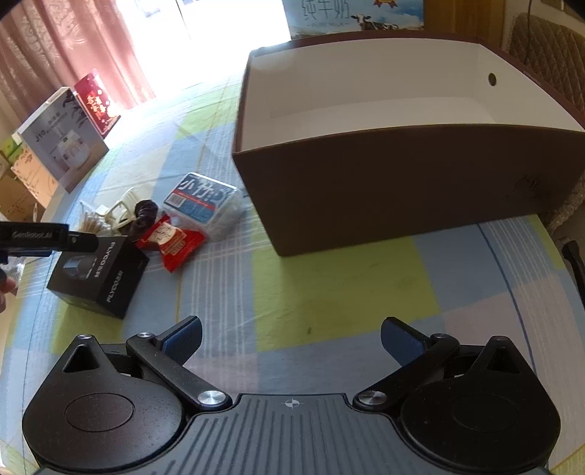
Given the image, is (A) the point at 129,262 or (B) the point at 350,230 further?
(A) the point at 129,262

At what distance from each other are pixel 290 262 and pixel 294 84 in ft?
0.834

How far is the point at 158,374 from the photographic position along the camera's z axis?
0.210 feet

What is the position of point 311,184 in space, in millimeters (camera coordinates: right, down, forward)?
(12, -35, 175)

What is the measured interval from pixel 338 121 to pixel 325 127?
0.023 m

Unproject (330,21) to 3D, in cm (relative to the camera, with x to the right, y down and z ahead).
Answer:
(7.5, -42.9, 41.3)

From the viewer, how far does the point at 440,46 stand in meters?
0.279

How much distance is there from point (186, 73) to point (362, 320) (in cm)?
174.7

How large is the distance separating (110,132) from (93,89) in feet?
0.426

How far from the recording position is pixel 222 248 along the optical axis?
0.268 m

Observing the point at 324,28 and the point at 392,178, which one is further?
the point at 324,28

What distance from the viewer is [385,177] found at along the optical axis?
172 millimetres

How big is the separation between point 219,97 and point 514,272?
551 mm

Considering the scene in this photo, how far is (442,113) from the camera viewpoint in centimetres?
32.9

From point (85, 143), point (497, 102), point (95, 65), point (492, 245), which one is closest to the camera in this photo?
point (492, 245)

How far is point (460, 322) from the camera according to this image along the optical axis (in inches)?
7.07

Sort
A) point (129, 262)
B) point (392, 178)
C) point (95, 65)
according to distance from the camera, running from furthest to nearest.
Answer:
point (95, 65)
point (129, 262)
point (392, 178)

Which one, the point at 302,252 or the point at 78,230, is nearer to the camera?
the point at 302,252

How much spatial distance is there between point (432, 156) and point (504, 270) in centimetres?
13.5

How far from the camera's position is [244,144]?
0.180 meters

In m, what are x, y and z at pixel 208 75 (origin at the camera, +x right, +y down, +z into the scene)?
(-0.215, -0.423, 0.597)

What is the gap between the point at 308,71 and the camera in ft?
1.065

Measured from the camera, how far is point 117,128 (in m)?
0.547
